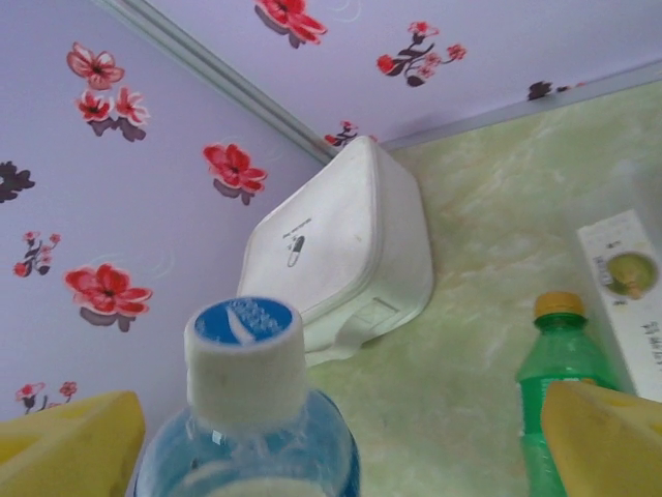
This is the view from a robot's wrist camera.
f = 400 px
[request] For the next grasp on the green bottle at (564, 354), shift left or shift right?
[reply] Right, no doubt.
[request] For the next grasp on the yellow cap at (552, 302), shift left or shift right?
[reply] Right, no doubt.
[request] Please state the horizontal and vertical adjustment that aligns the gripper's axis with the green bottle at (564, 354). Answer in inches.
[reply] The gripper should go 5.4 inches to the right and 3.4 inches down.
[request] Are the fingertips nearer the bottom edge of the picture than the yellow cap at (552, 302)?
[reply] Yes.
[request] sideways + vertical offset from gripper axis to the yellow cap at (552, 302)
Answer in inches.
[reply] To line the gripper up with the yellow cap at (552, 302) in its own frame, it should move 5.7 inches to the right and 2.9 inches down.
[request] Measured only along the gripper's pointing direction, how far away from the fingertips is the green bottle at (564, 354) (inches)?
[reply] That'd be 4.8 inches.
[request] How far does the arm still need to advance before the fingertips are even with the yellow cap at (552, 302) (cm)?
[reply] 15.9 centimetres more.
